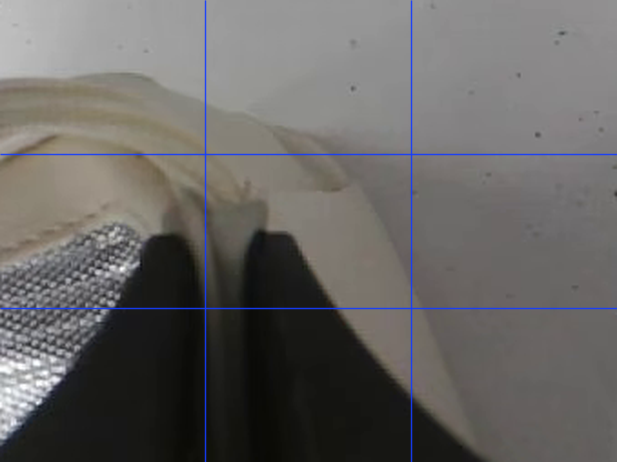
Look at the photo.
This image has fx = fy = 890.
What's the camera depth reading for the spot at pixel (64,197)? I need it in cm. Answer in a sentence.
The depth is 14.3 centimetres.
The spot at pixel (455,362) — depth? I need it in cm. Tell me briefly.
Maybe 20.2 centimetres.
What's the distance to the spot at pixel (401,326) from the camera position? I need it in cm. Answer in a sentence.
It's 19.5 centimetres away.
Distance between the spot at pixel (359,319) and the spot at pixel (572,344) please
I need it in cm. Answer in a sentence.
I get 4.7 centimetres.
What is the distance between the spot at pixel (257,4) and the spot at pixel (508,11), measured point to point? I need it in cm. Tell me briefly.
5.5 centimetres
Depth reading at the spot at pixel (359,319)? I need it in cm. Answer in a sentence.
It's about 18.2 centimetres away.
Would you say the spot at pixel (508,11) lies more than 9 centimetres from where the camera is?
yes
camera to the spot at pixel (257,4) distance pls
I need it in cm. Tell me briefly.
Depth: 20.0 centimetres.
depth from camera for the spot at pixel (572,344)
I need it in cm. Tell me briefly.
19.7 centimetres or so.
